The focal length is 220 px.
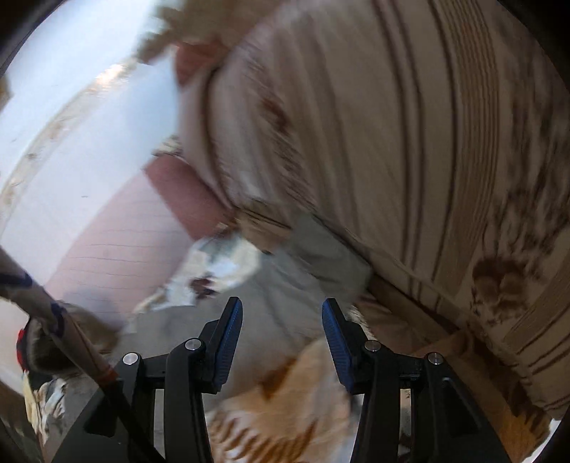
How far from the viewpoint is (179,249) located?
46.2cm

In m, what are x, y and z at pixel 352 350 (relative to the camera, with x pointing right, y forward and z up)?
(0.026, 0.072, -0.039)

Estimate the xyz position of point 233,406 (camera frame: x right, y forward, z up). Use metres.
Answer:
(-0.059, 0.214, -0.199)

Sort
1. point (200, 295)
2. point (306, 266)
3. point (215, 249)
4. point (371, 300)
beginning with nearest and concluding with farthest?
point (371, 300)
point (306, 266)
point (200, 295)
point (215, 249)

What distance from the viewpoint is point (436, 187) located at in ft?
0.370

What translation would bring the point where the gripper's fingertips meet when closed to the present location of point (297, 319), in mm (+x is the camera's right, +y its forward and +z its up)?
(17, 117, -50)

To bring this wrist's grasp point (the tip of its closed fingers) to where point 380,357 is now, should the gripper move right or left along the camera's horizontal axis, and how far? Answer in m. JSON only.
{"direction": "right", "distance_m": 0.033}

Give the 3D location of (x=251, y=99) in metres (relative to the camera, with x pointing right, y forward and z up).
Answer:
(-0.038, 0.234, 0.187)

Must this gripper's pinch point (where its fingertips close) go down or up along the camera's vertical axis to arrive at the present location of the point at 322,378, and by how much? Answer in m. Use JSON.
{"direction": "down", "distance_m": 0.104}

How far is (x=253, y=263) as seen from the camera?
0.356m

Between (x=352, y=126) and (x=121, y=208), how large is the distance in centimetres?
50.4

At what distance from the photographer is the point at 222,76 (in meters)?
0.275

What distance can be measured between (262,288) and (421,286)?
18.8cm

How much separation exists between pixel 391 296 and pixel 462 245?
0.125 metres

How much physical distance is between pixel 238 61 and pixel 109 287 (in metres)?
0.514

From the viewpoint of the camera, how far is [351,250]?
0.242m

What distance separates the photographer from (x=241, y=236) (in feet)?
1.376

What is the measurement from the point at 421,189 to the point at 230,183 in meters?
0.362

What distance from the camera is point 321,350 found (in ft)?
0.731

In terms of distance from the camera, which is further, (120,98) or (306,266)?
(120,98)

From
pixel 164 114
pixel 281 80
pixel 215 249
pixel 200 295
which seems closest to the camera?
pixel 281 80

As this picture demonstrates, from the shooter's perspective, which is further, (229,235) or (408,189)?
(229,235)

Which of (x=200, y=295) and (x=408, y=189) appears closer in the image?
(x=408, y=189)

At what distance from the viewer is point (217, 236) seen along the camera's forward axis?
0.448 metres

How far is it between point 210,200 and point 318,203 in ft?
1.045

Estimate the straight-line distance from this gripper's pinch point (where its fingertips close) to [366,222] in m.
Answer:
0.119

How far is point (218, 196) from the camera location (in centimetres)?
48.6
